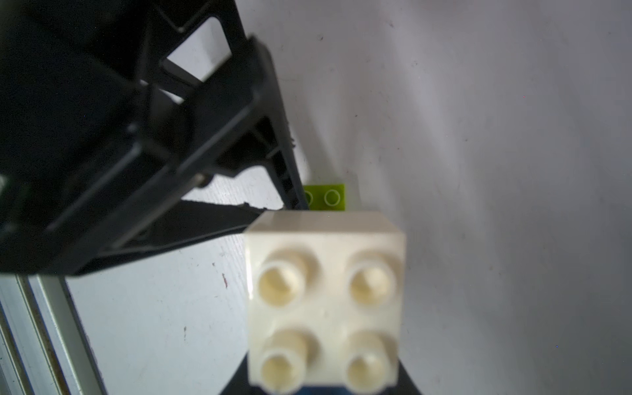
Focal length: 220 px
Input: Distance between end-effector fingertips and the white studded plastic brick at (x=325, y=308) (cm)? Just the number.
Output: 5
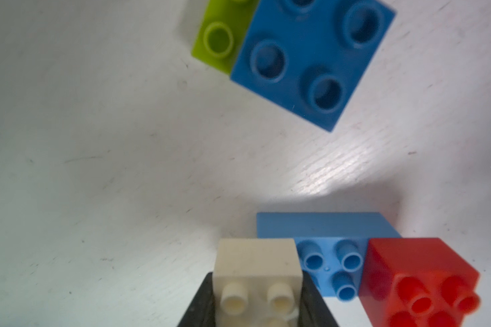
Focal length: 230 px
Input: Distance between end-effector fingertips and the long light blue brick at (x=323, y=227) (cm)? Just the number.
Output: 4
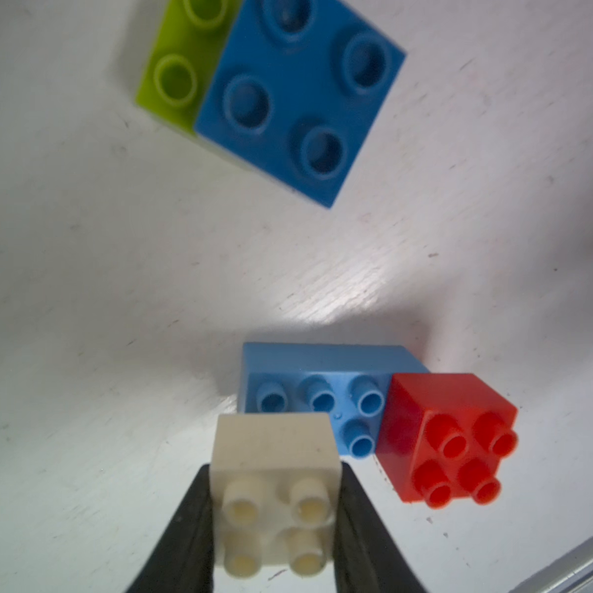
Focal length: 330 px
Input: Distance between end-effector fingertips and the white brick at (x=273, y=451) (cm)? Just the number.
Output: 2
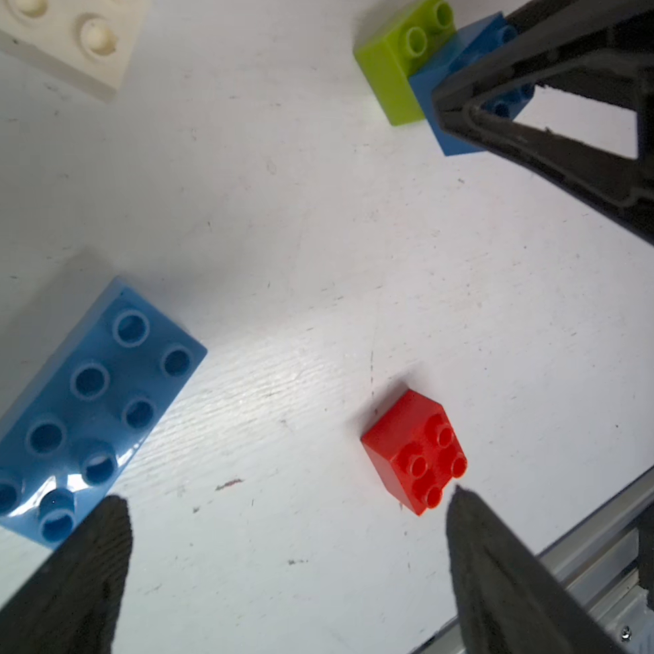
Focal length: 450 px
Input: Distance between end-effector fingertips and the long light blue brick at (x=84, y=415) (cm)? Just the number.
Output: 6
